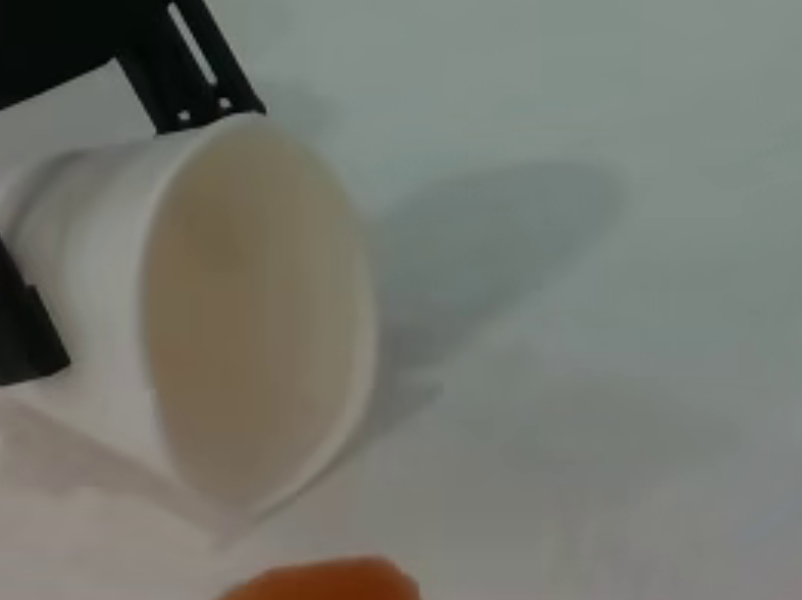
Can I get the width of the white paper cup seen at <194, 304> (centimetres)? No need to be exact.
~7 cm
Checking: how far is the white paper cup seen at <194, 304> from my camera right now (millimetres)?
~374 mm
